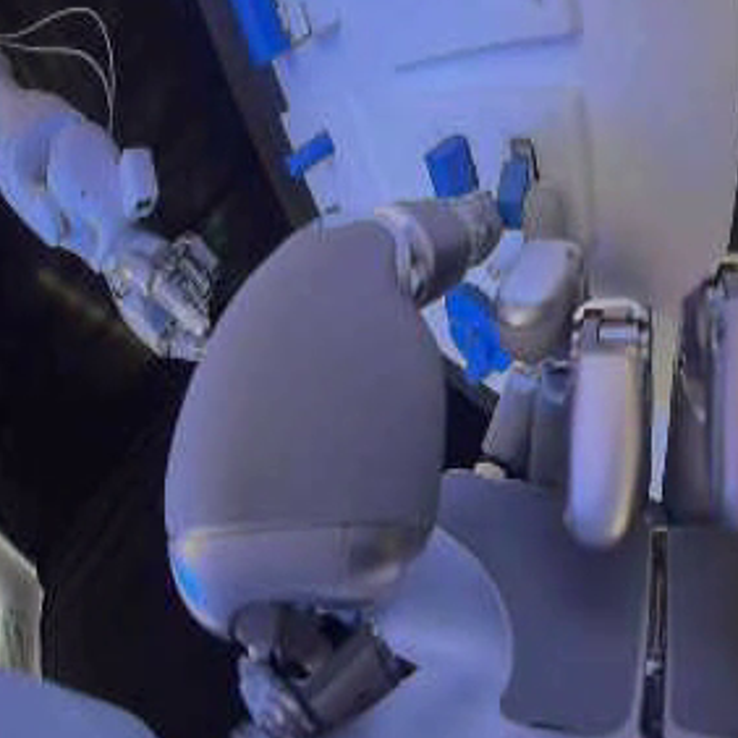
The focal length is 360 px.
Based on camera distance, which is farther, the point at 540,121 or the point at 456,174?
the point at 456,174

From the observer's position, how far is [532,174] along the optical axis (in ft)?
0.38

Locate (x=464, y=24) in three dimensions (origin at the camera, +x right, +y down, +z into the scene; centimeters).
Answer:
(3.0, -10.0, 10.0)

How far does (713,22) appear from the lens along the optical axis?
0.04 metres

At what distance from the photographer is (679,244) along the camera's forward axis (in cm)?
8.7

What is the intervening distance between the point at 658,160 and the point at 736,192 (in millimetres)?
27

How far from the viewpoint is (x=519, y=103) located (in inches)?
4.14

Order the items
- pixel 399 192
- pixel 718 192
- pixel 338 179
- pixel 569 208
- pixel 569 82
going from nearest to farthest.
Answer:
pixel 718 192 → pixel 569 82 → pixel 569 208 → pixel 399 192 → pixel 338 179

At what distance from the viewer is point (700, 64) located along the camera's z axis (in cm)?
5.0

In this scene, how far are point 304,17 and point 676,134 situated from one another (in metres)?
0.20

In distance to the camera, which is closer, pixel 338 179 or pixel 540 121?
pixel 540 121

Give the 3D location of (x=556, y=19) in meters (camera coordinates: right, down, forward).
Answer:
(0.052, -0.083, 0.073)

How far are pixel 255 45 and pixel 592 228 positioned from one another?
264 millimetres

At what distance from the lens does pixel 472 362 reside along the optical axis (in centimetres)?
24.5

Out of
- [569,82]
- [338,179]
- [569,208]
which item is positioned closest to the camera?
[569,82]

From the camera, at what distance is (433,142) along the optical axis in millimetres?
161

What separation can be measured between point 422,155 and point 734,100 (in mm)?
150

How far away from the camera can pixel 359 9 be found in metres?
0.14

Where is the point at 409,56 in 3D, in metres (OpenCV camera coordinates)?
(0.013, -0.112, 0.135)

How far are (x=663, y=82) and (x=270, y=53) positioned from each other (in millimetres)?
268

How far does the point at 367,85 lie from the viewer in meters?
0.18

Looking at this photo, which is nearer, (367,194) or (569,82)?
(569,82)

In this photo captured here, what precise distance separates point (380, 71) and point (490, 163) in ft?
0.27
